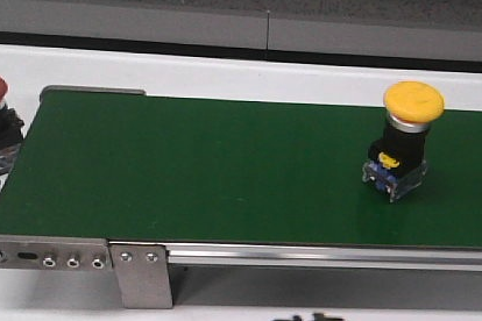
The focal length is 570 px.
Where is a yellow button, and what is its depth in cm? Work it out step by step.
Location: (412, 100)
Opposite edges: (384, 102), (444, 102)
Size in the image = 444 - 384 = 60 px
Physical size ~ 3.7 cm
Distance from the camera = focal length * physical size / size in the image = 570 * 3.7 / 60 = 35.1 cm
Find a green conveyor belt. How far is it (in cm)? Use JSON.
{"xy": [114, 166], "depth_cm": 39.3}
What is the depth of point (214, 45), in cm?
61.6
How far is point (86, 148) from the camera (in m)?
0.403
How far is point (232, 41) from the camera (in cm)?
61.1
